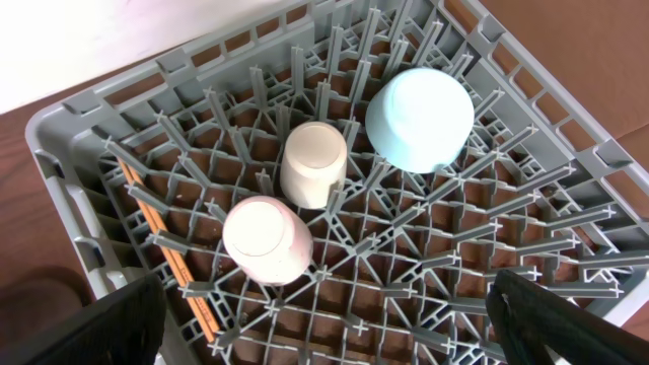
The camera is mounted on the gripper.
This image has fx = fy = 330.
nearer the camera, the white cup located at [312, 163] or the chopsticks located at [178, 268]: the white cup
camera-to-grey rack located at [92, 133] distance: 13.9 in
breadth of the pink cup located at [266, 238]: 2.3 in
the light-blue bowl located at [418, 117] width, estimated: 4.4 in
